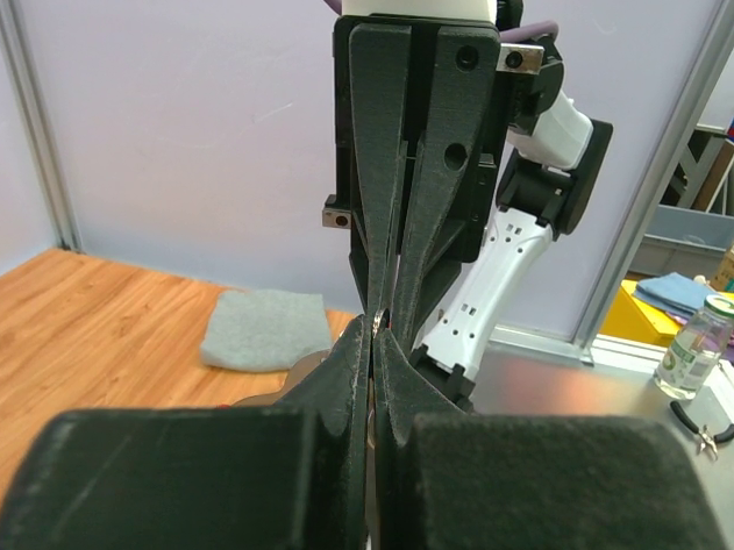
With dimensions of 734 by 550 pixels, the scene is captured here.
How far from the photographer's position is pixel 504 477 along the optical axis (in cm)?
3.1

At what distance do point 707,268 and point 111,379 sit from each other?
2.153 metres

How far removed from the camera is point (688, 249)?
1.826 meters

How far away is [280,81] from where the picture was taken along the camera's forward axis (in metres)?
0.704

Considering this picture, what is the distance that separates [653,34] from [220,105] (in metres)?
0.630

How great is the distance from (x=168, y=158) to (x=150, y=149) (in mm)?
34

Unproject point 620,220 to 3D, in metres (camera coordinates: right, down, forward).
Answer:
(0.394, -0.085, 0.697)

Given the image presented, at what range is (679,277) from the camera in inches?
48.70

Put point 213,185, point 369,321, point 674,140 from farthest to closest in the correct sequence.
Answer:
point 213,185
point 674,140
point 369,321

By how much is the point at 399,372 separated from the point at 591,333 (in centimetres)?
79.1

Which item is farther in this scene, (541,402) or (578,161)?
(541,402)

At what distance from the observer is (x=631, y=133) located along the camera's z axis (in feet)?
2.085

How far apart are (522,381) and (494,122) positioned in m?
0.606

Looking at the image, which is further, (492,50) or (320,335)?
(320,335)

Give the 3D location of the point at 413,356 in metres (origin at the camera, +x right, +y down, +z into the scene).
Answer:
(0.051, 0.090, 0.501)

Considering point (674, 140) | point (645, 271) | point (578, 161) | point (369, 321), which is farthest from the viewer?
point (645, 271)

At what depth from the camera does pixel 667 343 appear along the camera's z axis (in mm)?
1059

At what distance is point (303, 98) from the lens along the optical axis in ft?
2.330

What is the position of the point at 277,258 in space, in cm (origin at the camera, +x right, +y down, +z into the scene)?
(-17.0, -3.1, 86.5)

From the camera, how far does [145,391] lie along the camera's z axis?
0.617 meters

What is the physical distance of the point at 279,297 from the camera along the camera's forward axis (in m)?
0.798

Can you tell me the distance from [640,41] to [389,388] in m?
0.686

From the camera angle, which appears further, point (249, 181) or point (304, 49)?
point (249, 181)
